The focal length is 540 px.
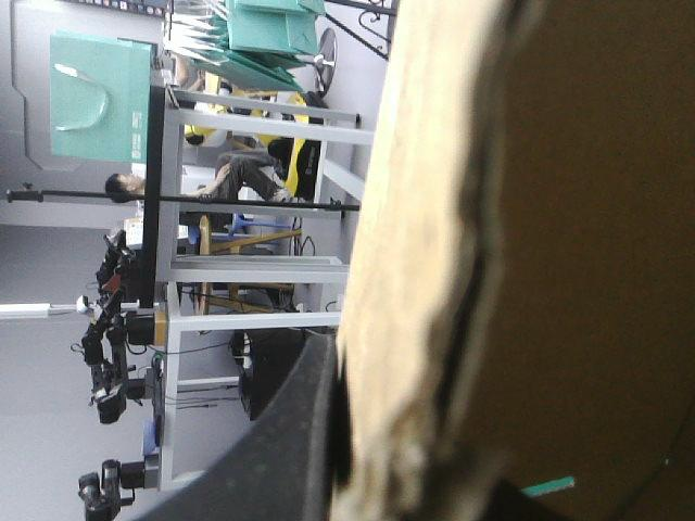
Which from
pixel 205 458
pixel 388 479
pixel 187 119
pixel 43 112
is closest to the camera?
pixel 388 479

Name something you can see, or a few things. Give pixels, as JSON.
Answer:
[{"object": "board", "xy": [565, 270]}]

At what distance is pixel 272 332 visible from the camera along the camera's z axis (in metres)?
2.36

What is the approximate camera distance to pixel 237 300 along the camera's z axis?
141.11 inches

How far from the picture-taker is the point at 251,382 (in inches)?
93.08

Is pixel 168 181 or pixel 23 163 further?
pixel 23 163

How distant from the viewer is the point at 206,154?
14.827 ft

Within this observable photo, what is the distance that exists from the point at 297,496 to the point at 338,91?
358.0 centimetres

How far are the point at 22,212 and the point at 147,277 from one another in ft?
12.56

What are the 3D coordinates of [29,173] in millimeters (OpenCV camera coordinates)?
(-2833, -549, 4909)

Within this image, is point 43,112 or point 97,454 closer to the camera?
point 97,454

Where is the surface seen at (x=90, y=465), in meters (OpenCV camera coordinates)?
(-1.206, 1.109, 2.594)

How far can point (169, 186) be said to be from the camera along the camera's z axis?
6.244ft

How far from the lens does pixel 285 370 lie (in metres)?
2.42

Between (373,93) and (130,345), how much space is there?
1815 mm

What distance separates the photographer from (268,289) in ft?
12.99

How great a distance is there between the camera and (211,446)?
8.679 feet

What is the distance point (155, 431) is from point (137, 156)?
1.13m
